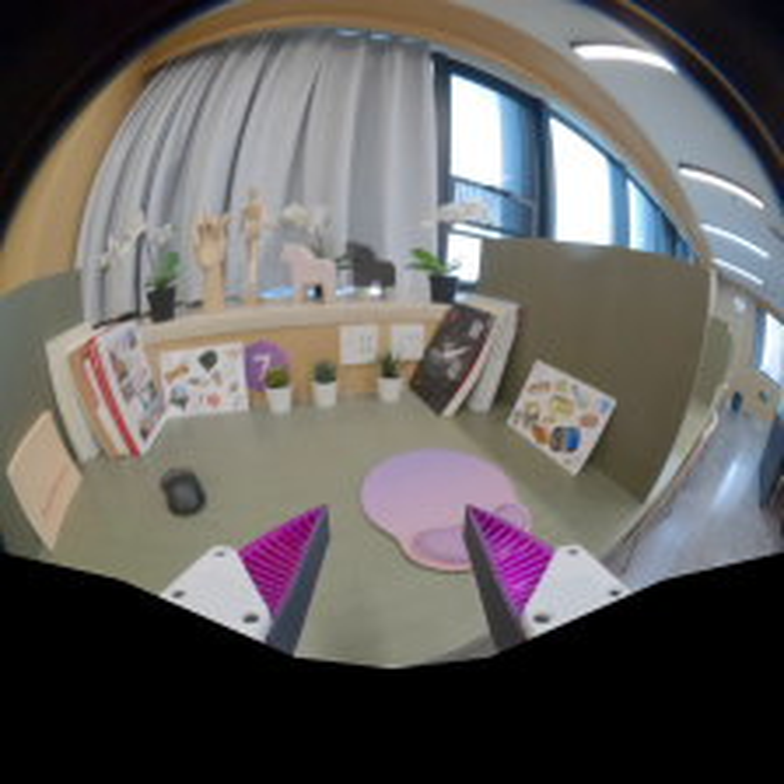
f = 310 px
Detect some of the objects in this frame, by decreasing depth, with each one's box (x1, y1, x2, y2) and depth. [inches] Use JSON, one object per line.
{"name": "small potted plant", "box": [378, 350, 402, 402], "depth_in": 27.4}
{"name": "pink horse figurine", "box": [280, 242, 336, 304], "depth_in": 26.8}
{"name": "book", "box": [410, 304, 497, 416], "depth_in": 26.7}
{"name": "book", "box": [462, 294, 522, 413], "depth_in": 26.3}
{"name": "small potted plant", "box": [312, 360, 340, 410], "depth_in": 26.3}
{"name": "wooden mannequin figure", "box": [238, 189, 276, 304], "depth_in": 25.8}
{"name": "purple round sign", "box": [245, 343, 287, 392], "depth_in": 24.9}
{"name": "white orchid plant", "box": [410, 200, 490, 276], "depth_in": 24.5}
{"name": "small potted plant", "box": [262, 368, 290, 413], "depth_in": 24.5}
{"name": "book", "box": [158, 343, 248, 416], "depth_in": 23.6}
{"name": "wooden mannequin figure", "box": [192, 214, 228, 315], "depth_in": 21.0}
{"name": "small potted plant", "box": [144, 224, 178, 322], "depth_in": 20.7}
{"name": "book", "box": [508, 360, 616, 476], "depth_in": 20.2}
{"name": "purple mouse pad", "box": [360, 452, 528, 570], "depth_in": 16.3}
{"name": "black computer mouse", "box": [161, 469, 206, 514], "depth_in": 13.2}

